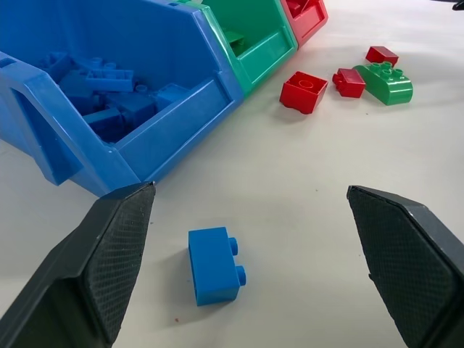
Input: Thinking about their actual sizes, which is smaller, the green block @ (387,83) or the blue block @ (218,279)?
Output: blue block
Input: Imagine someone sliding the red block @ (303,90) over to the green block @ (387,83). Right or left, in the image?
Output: right
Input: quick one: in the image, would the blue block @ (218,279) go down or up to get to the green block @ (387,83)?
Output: up
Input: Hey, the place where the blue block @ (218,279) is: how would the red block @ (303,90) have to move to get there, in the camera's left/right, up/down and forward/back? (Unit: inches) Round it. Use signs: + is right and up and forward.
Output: (-3, -5, -5)
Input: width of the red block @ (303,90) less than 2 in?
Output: yes
